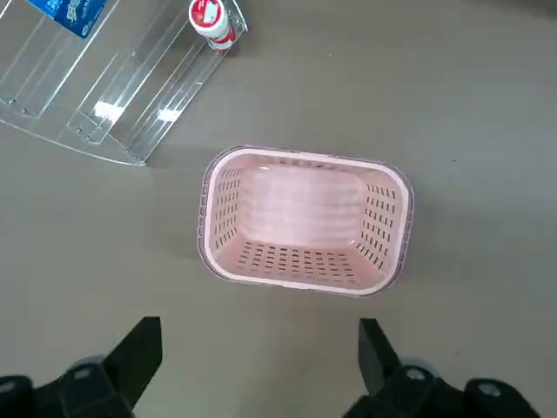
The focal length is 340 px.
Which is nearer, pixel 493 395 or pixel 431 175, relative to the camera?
pixel 493 395

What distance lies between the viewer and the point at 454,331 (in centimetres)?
68.8

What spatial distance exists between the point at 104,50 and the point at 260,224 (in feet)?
1.399

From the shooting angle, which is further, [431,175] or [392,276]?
[431,175]

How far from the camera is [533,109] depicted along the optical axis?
0.616 meters

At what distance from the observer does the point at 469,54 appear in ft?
1.981

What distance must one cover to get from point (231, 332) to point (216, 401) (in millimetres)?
167

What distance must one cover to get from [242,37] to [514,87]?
505 mm

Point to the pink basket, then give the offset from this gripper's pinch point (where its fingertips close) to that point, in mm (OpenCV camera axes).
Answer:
(296,261), offset (37, 33, 435)

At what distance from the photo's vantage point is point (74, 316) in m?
0.698

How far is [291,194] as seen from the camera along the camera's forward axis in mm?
645

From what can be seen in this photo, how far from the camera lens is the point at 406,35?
23.65 inches

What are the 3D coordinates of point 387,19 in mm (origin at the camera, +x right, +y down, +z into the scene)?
(192, -346, 597)

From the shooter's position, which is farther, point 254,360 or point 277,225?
point 254,360

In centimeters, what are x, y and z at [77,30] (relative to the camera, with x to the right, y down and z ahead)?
(-24.2, -22.0, 40.0)

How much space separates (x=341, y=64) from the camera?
2.006 ft

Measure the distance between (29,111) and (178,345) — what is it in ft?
1.727

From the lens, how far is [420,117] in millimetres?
623
